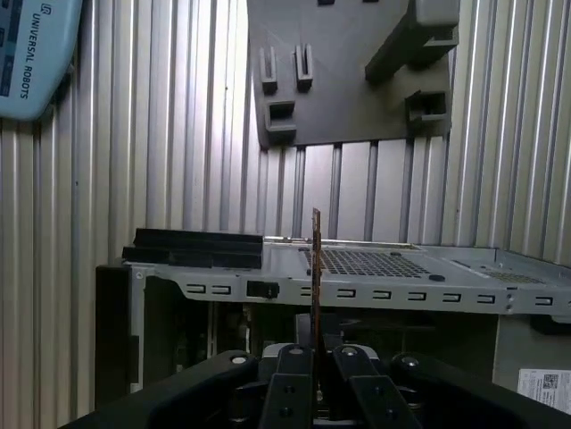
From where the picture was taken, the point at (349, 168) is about 0.379 metres away.
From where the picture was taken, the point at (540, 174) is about 0.385 metres away.
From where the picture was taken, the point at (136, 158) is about 0.368 metres away.
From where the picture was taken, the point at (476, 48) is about 0.374 metres away.
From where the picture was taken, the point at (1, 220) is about 0.369 metres away.
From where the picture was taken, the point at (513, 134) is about 0.382 metres away.
